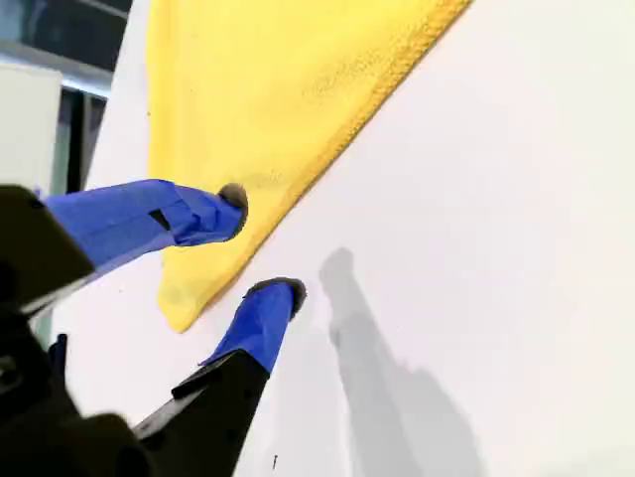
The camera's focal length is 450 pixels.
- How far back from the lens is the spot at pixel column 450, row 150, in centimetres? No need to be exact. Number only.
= 11
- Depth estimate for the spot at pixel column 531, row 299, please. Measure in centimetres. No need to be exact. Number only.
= 9
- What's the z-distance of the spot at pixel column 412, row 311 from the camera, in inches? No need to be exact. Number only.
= 5
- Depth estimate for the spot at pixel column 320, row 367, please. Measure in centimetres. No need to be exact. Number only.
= 14
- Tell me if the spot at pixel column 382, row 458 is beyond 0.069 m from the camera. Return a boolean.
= True
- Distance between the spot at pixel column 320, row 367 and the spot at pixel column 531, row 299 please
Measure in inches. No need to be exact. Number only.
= 3
